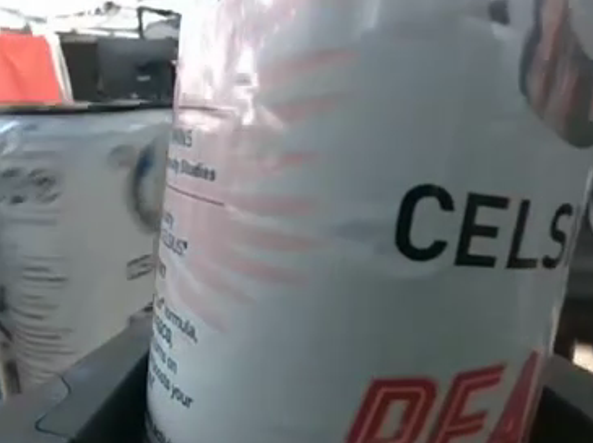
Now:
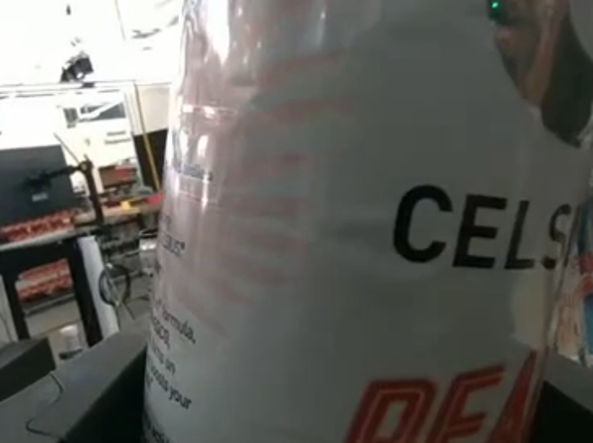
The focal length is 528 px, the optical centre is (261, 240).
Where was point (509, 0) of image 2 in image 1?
moved
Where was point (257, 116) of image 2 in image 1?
moved
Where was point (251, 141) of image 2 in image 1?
moved
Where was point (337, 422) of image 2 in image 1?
moved
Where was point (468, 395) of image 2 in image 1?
on the gripper
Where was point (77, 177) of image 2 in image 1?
out of view
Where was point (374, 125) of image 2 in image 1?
moved
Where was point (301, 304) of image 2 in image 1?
moved
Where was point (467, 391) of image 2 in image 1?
on the gripper
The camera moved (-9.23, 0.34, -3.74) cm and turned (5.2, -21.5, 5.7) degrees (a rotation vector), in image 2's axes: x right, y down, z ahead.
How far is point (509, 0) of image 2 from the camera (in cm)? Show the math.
Match in image 1: it moved, so can't triangulate
Depth by eye ≈ 5.1 cm
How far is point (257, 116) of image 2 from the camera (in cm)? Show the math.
Match in image 1: it moved, so can't triangulate
Depth by eye ≈ 5.7 cm
